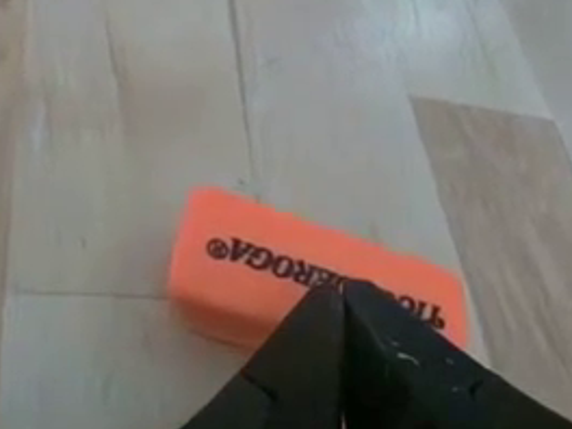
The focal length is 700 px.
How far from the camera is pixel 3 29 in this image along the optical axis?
171 millimetres

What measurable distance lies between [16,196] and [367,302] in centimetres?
8.9

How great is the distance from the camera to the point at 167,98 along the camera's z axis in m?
0.179

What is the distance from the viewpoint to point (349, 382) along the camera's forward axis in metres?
0.090

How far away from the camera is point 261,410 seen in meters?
0.066

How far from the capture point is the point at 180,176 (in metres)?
0.168

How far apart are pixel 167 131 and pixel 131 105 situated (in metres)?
0.011

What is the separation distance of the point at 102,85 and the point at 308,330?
0.109 m

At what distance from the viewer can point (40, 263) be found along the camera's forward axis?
0.145m

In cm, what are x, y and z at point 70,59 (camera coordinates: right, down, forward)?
(-5.4, -3.9, 17.4)

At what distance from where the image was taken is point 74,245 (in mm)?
149

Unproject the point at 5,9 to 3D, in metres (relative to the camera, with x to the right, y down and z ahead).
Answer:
(-0.071, -0.052, 0.174)

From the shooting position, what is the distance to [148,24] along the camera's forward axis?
0.620ft

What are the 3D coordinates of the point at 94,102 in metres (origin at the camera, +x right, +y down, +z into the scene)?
(-0.047, -0.027, 0.170)

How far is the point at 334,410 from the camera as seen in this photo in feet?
0.223
